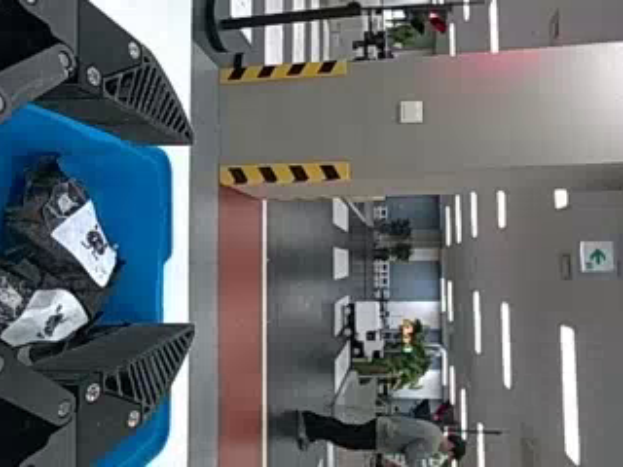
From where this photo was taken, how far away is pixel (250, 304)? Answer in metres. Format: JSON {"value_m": 3.26}
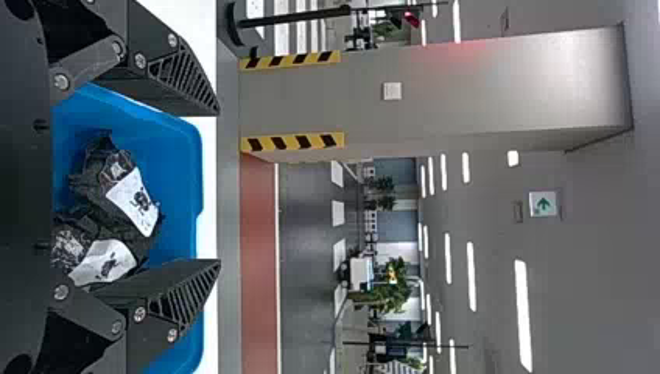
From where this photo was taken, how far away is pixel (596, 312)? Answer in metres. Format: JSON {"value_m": 2.66}
